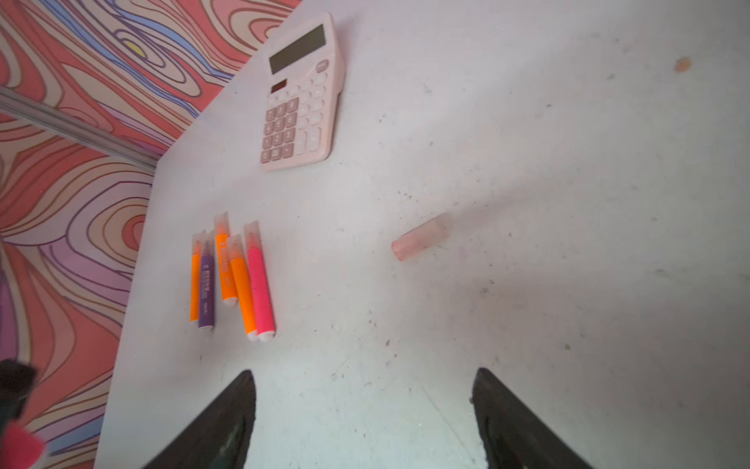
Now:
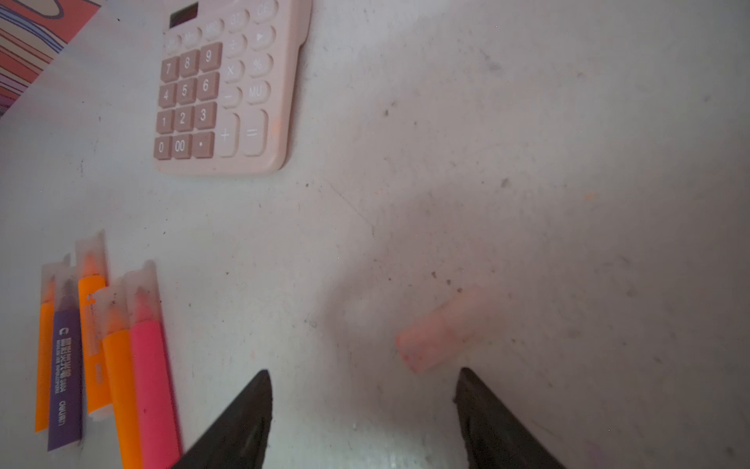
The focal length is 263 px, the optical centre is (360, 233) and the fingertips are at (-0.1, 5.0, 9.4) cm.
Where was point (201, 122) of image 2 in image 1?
[287, 138]
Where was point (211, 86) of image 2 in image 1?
[292, 119]
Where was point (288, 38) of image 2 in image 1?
[331, 90]
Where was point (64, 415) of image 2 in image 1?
[206, 310]
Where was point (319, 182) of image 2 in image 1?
[347, 160]
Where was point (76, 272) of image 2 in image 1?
[212, 234]
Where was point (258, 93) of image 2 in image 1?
[316, 119]
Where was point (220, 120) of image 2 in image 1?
[297, 136]
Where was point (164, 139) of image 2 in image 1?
[266, 151]
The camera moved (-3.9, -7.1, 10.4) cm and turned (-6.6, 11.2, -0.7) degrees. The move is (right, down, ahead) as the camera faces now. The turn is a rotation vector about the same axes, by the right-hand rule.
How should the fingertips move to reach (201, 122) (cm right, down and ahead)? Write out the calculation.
Match in image 1: (287, 138)
Lens distortion: small, but non-square pixels can throw off triangulation
Depth by eye ≈ 16.2 cm
Right of the camera ≈ -9.7 cm
Down from the camera ≈ -6.5 cm
From the fingertips = (right, down, depth) - fingertips = (-9.7, -6.5, 16.2) - (-0.1, 5.0, 9.4) = (-9.6, -11.5, 6.8) cm
Between the fingers? no
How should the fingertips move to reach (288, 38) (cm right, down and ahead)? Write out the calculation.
Match in image 1: (331, 90)
Lens distortion: small, but non-square pixels can throw off triangulation
Depth by eye ≈ 13.8 cm
Right of the camera ≈ -3.8 cm
Down from the camera ≈ -9.6 cm
From the fingertips = (right, down, depth) - fingertips = (-3.8, -9.6, 13.8) - (-0.1, 5.0, 9.4) = (-3.7, -14.6, 4.4) cm
Between the fingers? no
